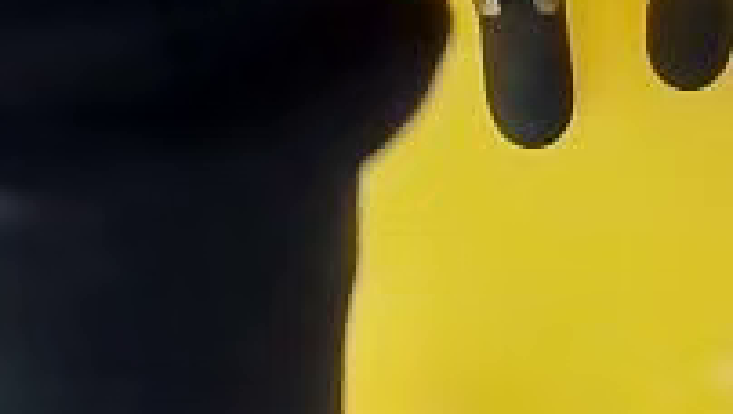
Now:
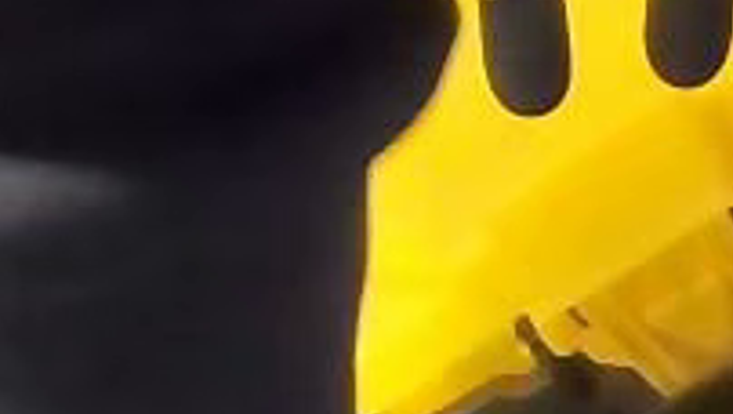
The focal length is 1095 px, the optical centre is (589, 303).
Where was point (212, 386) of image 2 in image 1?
on the gripper
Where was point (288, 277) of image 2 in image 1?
on the gripper
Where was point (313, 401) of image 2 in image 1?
on the gripper
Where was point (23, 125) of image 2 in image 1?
on the gripper
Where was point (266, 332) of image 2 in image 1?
on the gripper
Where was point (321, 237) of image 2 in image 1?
on the gripper
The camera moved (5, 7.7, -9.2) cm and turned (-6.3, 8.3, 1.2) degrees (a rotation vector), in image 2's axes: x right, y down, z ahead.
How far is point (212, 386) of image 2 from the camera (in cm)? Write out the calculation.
Match in image 1: it moves with the camera, so can't triangulate
Estimated depth ≈ 6.2 cm
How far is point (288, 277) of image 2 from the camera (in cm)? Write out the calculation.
Match in image 1: it moves with the camera, so can't triangulate
Estimated depth ≈ 6.4 cm
